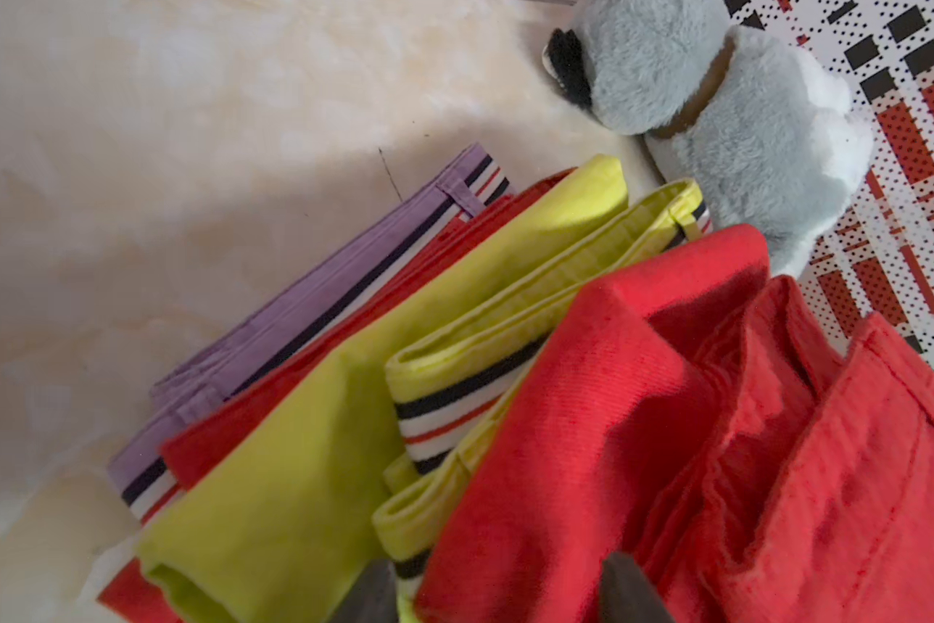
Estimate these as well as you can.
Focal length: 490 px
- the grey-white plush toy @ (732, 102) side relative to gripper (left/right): Right
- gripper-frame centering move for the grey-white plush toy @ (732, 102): Right 163 mm and up 53 mm
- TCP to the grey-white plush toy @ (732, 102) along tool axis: 291 mm
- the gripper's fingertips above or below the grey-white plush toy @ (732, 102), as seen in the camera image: Below
